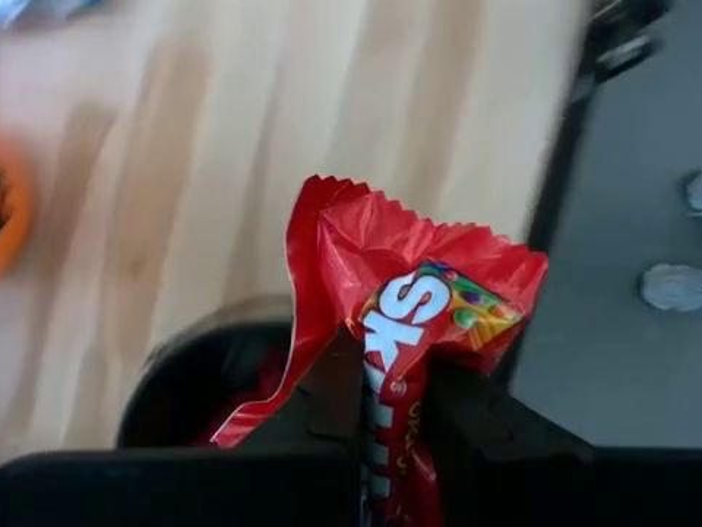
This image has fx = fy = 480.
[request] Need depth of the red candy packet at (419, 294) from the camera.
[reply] 8.6 cm, roughly.
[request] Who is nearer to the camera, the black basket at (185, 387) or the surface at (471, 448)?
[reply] The surface at (471, 448).
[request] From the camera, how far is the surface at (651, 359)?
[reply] That's 118.3 cm.
